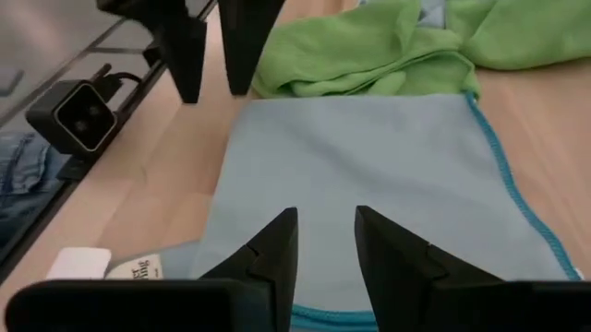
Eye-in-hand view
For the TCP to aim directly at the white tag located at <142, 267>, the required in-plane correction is 0.096 m to the left and 0.054 m down.
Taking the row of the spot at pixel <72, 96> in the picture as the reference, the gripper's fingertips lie below it.
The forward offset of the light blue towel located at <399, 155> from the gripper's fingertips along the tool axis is 0.117 m.
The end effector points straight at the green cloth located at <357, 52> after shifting 0.047 m to the right and 0.060 m up.
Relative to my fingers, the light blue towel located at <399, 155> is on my right.
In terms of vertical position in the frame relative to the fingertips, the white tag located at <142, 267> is further down.
